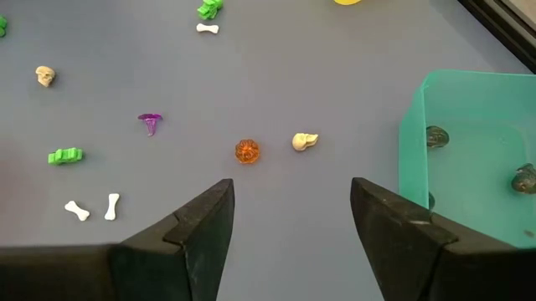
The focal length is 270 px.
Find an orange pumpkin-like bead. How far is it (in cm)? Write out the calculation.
Location: (246, 149)
Opposite edges: (235, 151), (260, 151)
Size in the image = 260 - 235 = 25 px
Real size ≈ 2.3 cm
Distance = focal length · real size / size in the image = 270 · 2.3 / 25 = 24.8 cm
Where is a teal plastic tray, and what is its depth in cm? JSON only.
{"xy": [479, 104], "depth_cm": 23.3}
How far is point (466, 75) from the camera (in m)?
0.202
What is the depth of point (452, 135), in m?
0.252
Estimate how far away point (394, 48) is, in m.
0.287
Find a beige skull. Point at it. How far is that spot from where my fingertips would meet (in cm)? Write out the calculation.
Where the fingertips would meet: at (293, 195), depth ≈ 10.9 cm
Beige skull: at (304, 140), depth ≈ 25.3 cm
Forward = object depth - fingertip depth = 25.3 - 10.9 = 14.4 cm
Right of the fingertips ≈ 2.4 cm
Down from the fingertips ≈ -2.6 cm
Total distance = √(forward² + right² + down²) = √(14.4² + 2.4² + (-2.6)²) = 14.8 cm
